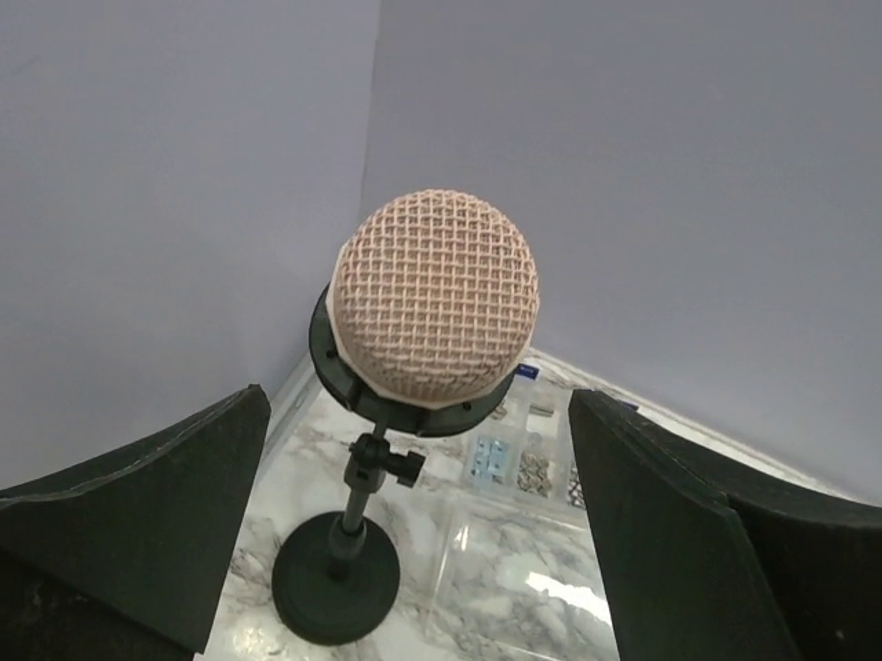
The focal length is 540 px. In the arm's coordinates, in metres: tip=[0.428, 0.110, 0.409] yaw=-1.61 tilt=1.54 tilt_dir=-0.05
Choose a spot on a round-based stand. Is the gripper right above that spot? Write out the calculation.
Round-based stand: pixel (325, 609)
Going straight down, the gripper lands at: (421, 405)
Gap right in the image ≈ -0.011 m
Gap up in the image ≈ 0.019 m (measured in the arm's xy plane; from this camera angle, the point appears below the landing spot)
Image right, in the arm's axes = (cos(yaw), sin(yaw)) = (cos(-1.61), sin(-1.61)) = (-0.039, -0.999)
Image up, in the arm's axes = (-sin(yaw), cos(yaw)) = (0.999, -0.039)
Move = gap right × image right + gap up × image up = -0.011 × (-0.039, -0.999) + 0.019 × (0.999, -0.039) = (0.019, 0.010) m
Target = tip + move = (0.428, 0.110) + (0.019, 0.010) = (0.447, 0.120) m
Length of the move = √(0.019² + 0.010²) = 0.021 m
Lined up (within 0.02 m)? 0.021 ≥ 0.02, so no
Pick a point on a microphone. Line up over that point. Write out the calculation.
Microphone: pixel (421, 329)
Going straight down, the gripper lands at: (421, 405)
Gap right in the image ≈ -0.009 m
Gap up in the image ≈ -0.011 m (measured in the arm's xy plane; from this camera angle, the point appears above the landing spot)
Image right, in the arm's axes = (cos(yaw), sin(yaw)) = (cos(-1.61), sin(-1.61)) = (-0.039, -0.999)
Image up, in the arm's axes = (-sin(yaw), cos(yaw)) = (0.999, -0.039)
Move = gap right × image right + gap up × image up = -0.009 × (-0.039, -0.999) + (-0.011) × (0.999, -0.039) = (-0.011, 0.009) m
Target = tip + move = (0.428, 0.110) + (-0.011, 0.009) = (0.417, 0.119) m
Length of the move = √((-0.011)² + 0.009²) = 0.014 m
Lined up to begin with (within 0.02 m)? 0.014 < 0.02, so yes
